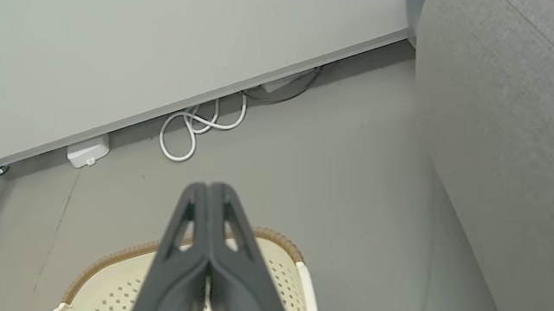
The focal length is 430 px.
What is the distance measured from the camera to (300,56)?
0.788 meters

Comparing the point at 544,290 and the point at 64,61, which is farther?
the point at 64,61

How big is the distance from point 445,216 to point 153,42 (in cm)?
53.6

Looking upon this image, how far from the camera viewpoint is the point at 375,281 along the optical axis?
0.553 metres

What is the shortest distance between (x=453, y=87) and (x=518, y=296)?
17.0 cm

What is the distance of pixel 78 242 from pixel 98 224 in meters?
0.049

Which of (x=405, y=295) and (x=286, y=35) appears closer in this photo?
(x=405, y=295)

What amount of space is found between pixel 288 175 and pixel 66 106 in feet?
1.522

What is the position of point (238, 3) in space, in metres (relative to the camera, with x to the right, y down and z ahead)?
(-0.065, -0.250, 0.706)

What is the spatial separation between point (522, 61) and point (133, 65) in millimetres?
634

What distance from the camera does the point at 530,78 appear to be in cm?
28.4

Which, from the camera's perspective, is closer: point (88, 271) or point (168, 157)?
point (88, 271)

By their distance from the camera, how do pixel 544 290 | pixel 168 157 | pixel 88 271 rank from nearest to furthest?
pixel 544 290
pixel 88 271
pixel 168 157

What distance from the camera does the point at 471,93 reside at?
34.8cm

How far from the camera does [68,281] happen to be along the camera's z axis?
672 mm

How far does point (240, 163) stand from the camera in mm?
770

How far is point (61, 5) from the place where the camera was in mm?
663

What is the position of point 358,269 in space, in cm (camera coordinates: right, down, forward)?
(10.4, 15.0, 56.9)

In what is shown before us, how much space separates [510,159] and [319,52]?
0.532m

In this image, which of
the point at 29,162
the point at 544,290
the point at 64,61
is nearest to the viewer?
the point at 544,290

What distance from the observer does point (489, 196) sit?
0.339 meters

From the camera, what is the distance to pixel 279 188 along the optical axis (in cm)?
70.4

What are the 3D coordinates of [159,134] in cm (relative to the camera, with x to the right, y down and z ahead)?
(-25.4, -4.5, 89.4)
